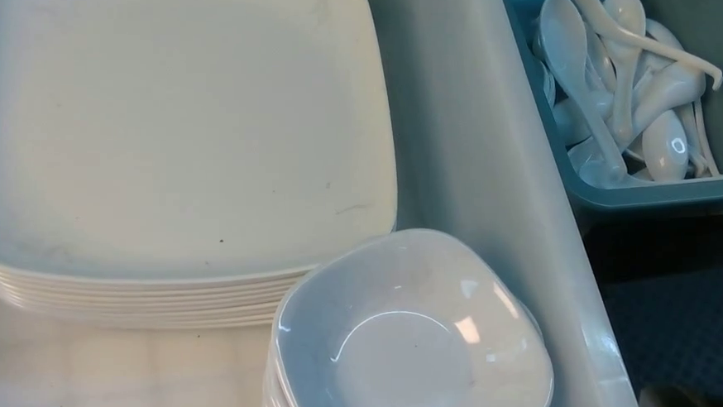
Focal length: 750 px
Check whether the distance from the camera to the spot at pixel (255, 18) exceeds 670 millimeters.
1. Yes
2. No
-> 2.
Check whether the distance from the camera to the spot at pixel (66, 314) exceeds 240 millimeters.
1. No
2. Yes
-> 2.
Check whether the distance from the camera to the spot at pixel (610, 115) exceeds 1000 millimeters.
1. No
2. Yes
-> 1.
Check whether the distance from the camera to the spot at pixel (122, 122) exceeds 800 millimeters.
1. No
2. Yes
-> 1.
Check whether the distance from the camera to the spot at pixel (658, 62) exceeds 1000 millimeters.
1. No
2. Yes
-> 1.
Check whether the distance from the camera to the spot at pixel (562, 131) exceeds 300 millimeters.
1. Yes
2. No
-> 1.
